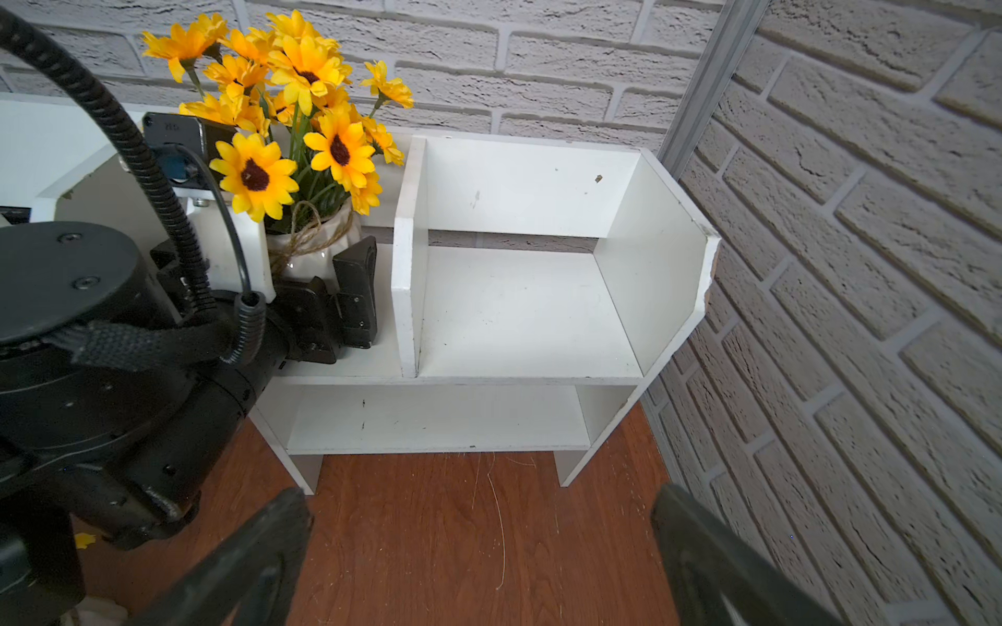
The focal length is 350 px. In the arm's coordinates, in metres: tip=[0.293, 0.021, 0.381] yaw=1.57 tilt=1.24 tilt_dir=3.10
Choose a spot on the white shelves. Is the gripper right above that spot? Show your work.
White shelves: pixel (516, 314)
Going straight down, the gripper lands: below the image
Error right in the image ≈ 0.039 m
Error up in the image ≈ 0.188 m
Image right, in the arm's axes = (cos(yaw), sin(yaw)) = (cos(1.57), sin(1.57)) = (0.001, 1.000)
Image up, in the arm's axes = (-sin(yaw), cos(yaw)) = (-1.000, 0.001)
Move = error right × image right + error up × image up = 0.039 × (0.001, 1.000) + 0.188 × (-1.000, 0.001) = (-0.188, 0.039) m
Goal = tip + move = (0.293, 0.021) + (-0.188, 0.039) = (0.105, 0.060) m
Length of the move = √((-0.188)² + 0.039²) = 0.192 m
Lined up (within 0.02 m)? 0.192 ≥ 0.02, so no
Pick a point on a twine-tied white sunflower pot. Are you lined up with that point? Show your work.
Twine-tied white sunflower pot: pixel (314, 244)
Going straight down, the gripper lands: below the image
Error right in the image ≈ -0.106 m
Error up in the image ≈ 0.152 m
Image right, in the arm's axes = (cos(yaw), sin(yaw)) = (cos(1.57), sin(1.57)) = (0.001, 1.000)
Image up, in the arm's axes = (-sin(yaw), cos(yaw)) = (-1.000, 0.001)
Move = error right × image right + error up × image up = -0.106 × (0.001, 1.000) + 0.152 × (-1.000, 0.001) = (-0.152, -0.106) m
Goal = tip + move = (0.293, 0.021) + (-0.152, -0.106) = (0.141, -0.085) m
Length of the move = √((-0.152)² + (-0.106)²) = 0.185 m
Lined up (within 0.02 m)? 0.185 ≥ 0.02, so no
